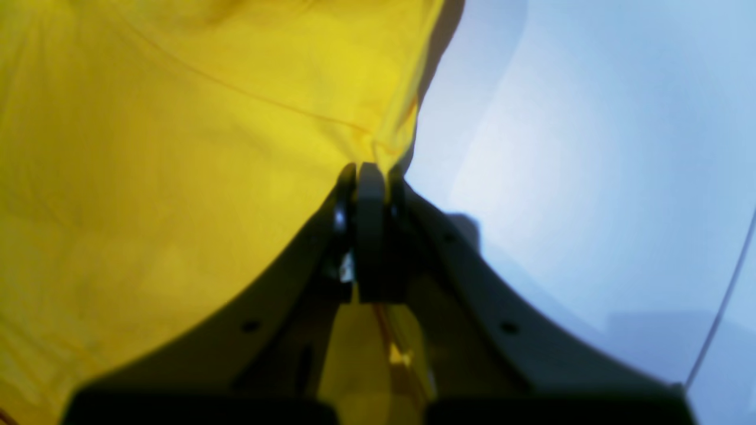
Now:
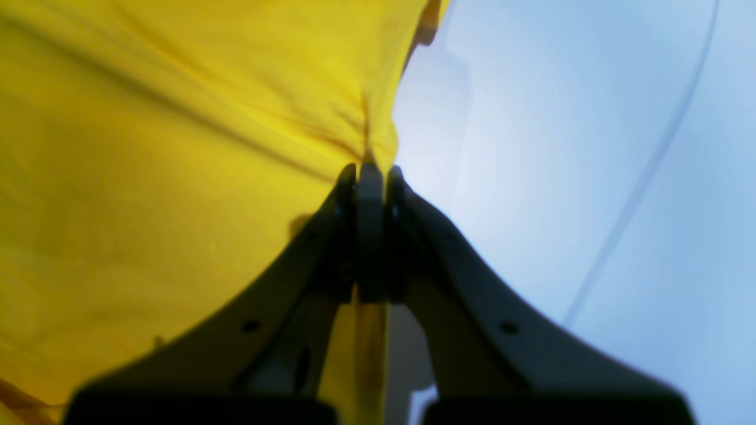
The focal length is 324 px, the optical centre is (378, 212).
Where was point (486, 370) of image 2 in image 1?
on the gripper
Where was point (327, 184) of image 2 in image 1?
[324, 175]
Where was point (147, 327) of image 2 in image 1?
hidden
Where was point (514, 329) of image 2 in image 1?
on the gripper
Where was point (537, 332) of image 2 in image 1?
on the gripper
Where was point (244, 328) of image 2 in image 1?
on the gripper
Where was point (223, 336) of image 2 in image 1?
on the gripper
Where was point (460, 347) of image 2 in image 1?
on the gripper
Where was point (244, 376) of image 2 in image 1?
on the gripper
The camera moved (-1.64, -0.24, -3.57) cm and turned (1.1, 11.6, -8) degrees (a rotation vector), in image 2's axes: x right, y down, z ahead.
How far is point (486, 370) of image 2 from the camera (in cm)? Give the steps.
In image 1: it moves with the camera, so can't triangulate
Estimated depth ≈ 5.7 cm
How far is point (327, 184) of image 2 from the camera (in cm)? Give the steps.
In image 1: (324, 175)
Lens distortion: small
Corrected for the turn = (324, 175) rotated by (-1.1, -11.6, 8) degrees = (259, 167)
Parallax in x = 259 - 327 = -68 px
Pixels from centre = 259 - 378 = -119 px
Depth = (focal length · move right - pixels from centre · move ahead) / parallax = (324 · (-1.64) - (-119) · (-3.57)) / (-68) = (-531.36 - 424.83) / (-68) = -956.19 / (-68) = 14.1 cm
